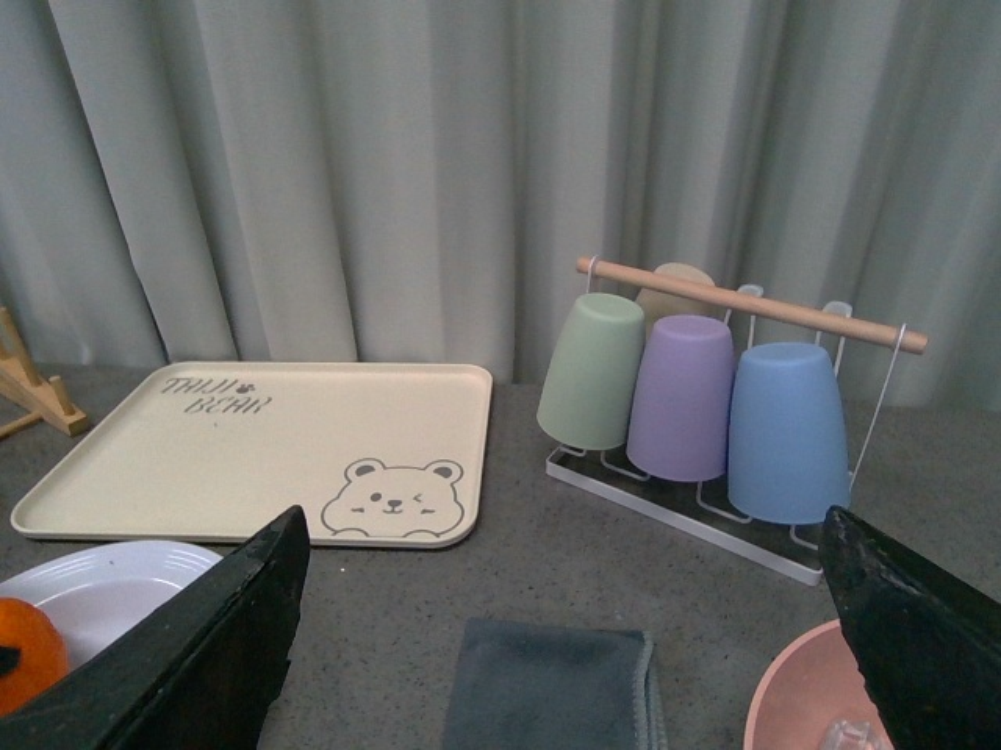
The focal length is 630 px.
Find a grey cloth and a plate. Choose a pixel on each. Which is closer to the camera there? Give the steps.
Grey cloth: pixel (537, 686), depth ≈ 36.3 cm
Plate: pixel (96, 592), depth ≈ 41.4 cm
Comparison: 36.3 < 41.4
Closer: grey cloth
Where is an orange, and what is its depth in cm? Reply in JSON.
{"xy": [33, 647], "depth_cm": 33.5}
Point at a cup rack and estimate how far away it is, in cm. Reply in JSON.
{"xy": [699, 511], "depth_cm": 49.0}
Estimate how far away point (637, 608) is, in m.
0.423
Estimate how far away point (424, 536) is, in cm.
48.2
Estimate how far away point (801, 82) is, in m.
0.558
